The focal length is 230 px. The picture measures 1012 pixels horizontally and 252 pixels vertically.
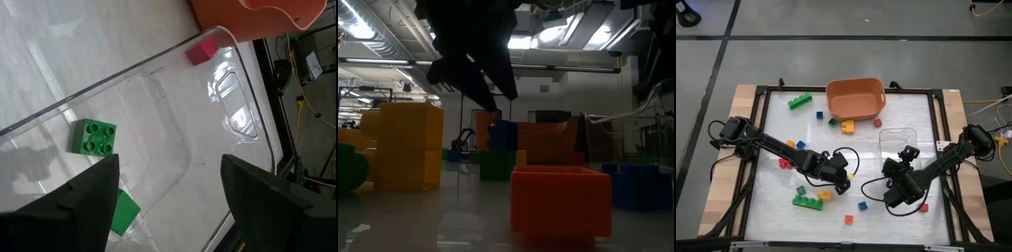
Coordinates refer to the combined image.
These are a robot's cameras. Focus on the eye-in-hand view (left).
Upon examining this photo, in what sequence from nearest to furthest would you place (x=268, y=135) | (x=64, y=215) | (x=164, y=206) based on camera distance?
(x=64, y=215) < (x=164, y=206) < (x=268, y=135)

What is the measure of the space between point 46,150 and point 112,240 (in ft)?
0.38

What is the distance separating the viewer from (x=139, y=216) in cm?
25.5

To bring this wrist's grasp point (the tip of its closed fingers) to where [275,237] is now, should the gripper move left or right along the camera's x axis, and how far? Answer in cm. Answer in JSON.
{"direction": "right", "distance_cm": 3.1}

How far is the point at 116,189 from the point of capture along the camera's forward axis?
9.2cm

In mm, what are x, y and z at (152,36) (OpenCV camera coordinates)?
(-20, -112, 286)

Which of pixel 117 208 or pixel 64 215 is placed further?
pixel 117 208

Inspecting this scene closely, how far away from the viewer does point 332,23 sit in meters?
3.25

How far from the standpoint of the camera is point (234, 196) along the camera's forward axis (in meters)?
0.10

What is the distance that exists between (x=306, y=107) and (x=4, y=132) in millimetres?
3497

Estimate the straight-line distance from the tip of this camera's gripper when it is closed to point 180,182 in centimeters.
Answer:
19.9

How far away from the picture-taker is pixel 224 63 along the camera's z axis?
0.38 m

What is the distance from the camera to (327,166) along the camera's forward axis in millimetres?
3428

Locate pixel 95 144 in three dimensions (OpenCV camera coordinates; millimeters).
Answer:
(-68, 17, 208)

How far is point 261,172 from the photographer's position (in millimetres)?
85

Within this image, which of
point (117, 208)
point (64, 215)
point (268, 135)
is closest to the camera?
point (64, 215)

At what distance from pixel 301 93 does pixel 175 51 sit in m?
3.19

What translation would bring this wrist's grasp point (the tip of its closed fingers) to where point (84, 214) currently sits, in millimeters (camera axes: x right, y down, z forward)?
(-26, 6, -48)

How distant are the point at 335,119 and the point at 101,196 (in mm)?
4531

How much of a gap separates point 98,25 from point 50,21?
0.05 metres

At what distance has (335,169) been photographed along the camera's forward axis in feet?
11.87

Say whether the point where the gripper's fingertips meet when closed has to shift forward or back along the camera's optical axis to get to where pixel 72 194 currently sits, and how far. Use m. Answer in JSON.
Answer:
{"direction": "back", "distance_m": 0.045}

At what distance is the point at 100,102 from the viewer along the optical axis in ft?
0.76

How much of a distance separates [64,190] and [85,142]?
144 mm

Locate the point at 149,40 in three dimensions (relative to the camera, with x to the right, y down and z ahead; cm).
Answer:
(-2.3, -10.7, 28.3)

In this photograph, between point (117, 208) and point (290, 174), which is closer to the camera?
point (117, 208)

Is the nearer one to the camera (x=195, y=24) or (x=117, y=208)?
(x=117, y=208)
